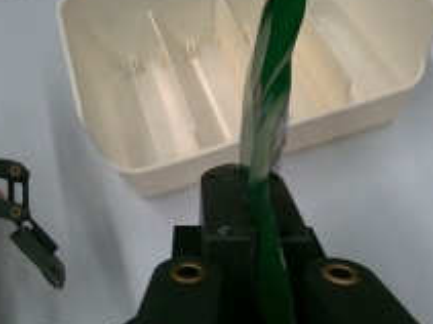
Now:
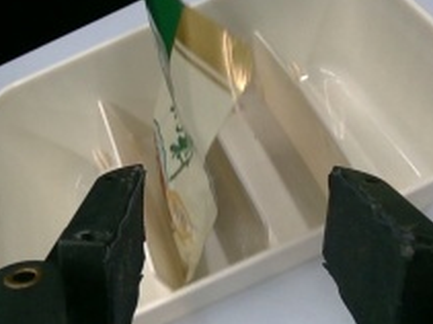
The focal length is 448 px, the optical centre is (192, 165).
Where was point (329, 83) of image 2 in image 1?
[325, 28]
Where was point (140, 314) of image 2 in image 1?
[180, 162]
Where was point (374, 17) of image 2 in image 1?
out of view
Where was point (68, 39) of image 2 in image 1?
out of view
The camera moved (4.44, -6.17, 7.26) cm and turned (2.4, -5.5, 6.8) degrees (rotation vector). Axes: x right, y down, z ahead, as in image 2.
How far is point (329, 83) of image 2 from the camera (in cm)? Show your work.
Match in image 1: (325, 28)
Lens distortion: small
Corrected for the turn = (325, 28) rotated by (-2.4, 5.5, -6.8) degrees = (354, 27)
Disparity in y = 27 - 83 = -56 px
Pixels from centre = 27 - 165 = -138 px
Depth = (focal length * move down - pixels from centre * move ahead) / disparity = (448 * (-6.17) - (-138) * 7.26) / (-56) = (-2764.16 - (-1001.88)) / (-56) = -1762.28 / (-56) = 31.5 cm
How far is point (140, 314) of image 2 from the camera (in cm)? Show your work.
Match in image 1: (180, 162)
Lens distortion: small
Corrected for the turn = (180, 162) rotated by (-2.4, 5.5, -6.8) degrees = (224, 180)
Disparity in y = 180 - 314 = -134 px
Pixels from centre = 180 - 165 = 15 px
Depth = (focal length * move down - pixels from centre * move ahead) / disparity = (448 * (-6.17) - 15 * 7.26) / (-134) = (-2764.16 - 108.9) / (-134) = -2873.06 / (-134) = 21.4 cm
